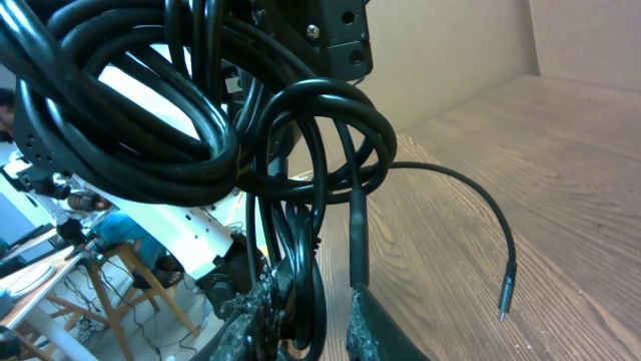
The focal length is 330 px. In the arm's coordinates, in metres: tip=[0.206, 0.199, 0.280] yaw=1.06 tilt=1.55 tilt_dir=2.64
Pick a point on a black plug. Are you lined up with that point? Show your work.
Black plug: at (511, 270)
Going straight down, the gripper lands: below the image
Gap right in the image ~ 0.139 m
Gap up in the image ~ 0.244 m
Image right, in the arm's axes = (cos(yaw), sin(yaw)) = (cos(1.06), sin(1.06)) = (0.489, 0.872)
Image up, in the arm's axes = (-sin(yaw), cos(yaw)) = (-0.872, 0.489)
Move = gap right * image right + gap up * image up = 0.139 * (0.489, 0.872) + 0.244 * (-0.872, 0.489) = (-0.145, 0.241) m
New position = tip + move = (0.206, 0.199) + (-0.145, 0.241) = (0.061, 0.440) m
Length of the move = sqrt((-0.145)**2 + 0.241**2) = 0.281 m
Lined up (within 0.02 m)? 0.281 >= 0.02, so no
